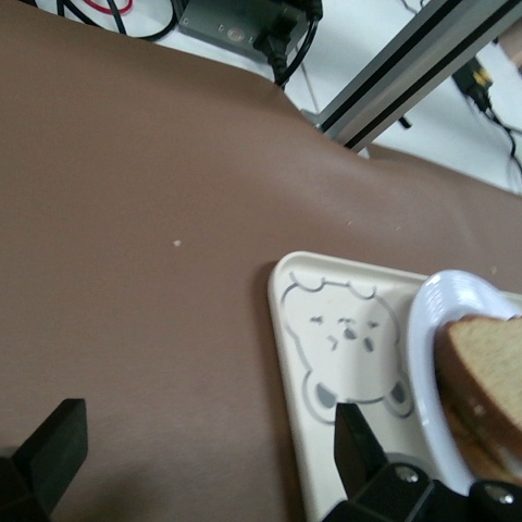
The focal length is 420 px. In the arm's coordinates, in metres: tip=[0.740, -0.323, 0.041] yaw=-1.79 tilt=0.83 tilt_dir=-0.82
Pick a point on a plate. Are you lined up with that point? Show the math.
Plate: at (450, 294)
Going straight down, the gripper lands at: (165, 444)
Offset right in the picture ≈ 0.212 m
Offset up in the picture ≈ 0.119 m
Picture right, in the arm's axes = (cos(yaw), sin(yaw)) = (cos(-1.79), sin(-1.79)) = (-0.217, -0.976)
Picture up, in the arm's axes = (-sin(yaw), cos(yaw)) = (0.976, -0.217)
Move = offset right × picture right + offset up × picture up = 0.212 × (-0.217, -0.976) + 0.119 × (0.976, -0.217) = (0.070, -0.233) m
New position = tip + move = (0.740, -0.323) + (0.070, -0.233) = (0.810, -0.556) m
Distance to move = √(0.070² + (-0.233)²) = 0.243 m
Lined up (within 0.02 m)? 0.243 ≥ 0.02, so no
